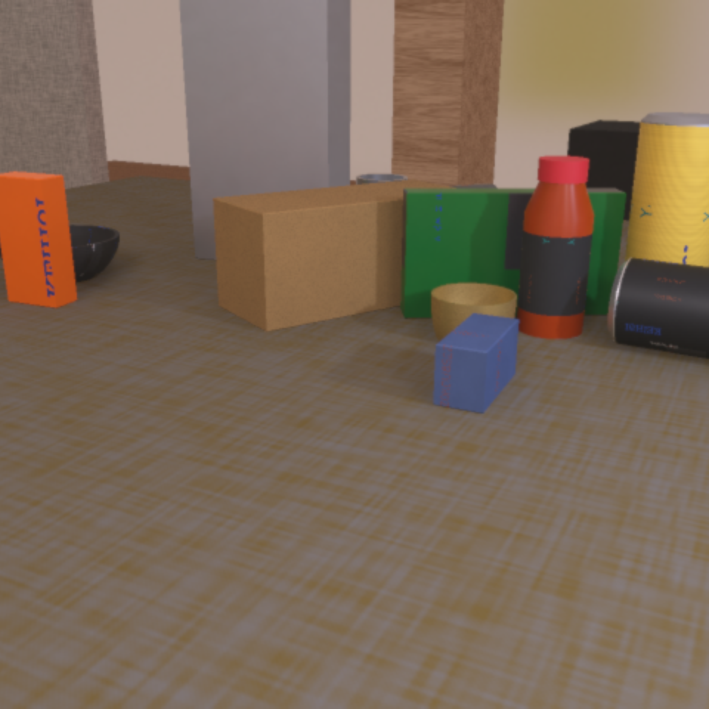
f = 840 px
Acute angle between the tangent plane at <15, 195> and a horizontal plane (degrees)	90 deg
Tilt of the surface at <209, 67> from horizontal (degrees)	90 deg
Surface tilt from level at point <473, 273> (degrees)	90 deg
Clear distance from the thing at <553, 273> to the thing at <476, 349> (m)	0.071 metres
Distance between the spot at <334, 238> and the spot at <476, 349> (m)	0.170 metres
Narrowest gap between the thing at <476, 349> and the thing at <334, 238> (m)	0.120 metres
